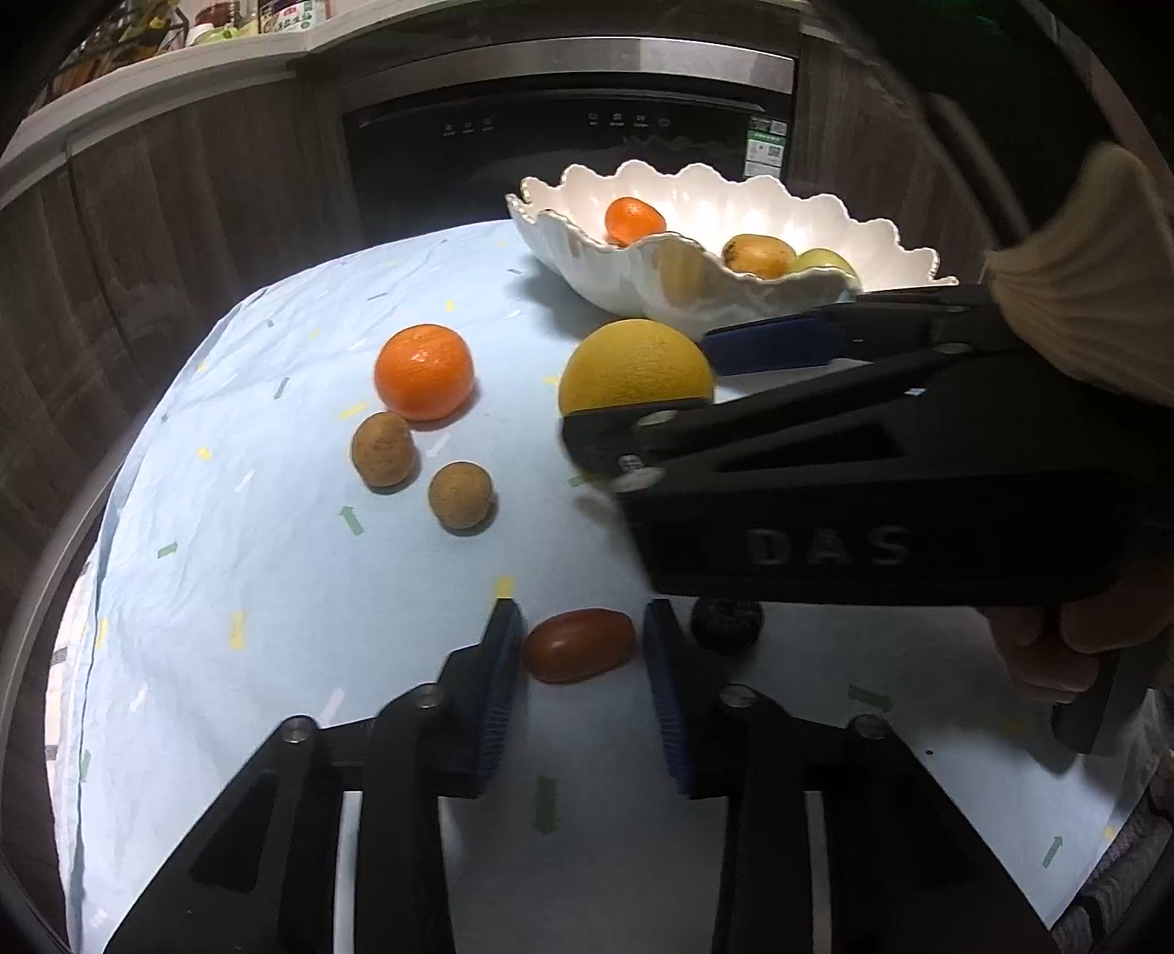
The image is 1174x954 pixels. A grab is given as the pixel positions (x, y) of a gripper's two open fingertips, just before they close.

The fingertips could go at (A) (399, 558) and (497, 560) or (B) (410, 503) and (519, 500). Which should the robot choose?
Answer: B

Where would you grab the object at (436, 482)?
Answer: [[403, 521], [523, 482]]

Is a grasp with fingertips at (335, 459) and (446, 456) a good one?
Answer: Yes

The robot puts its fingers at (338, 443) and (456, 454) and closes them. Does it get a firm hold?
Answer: Yes

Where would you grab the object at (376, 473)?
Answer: [[332, 484], [440, 434]]

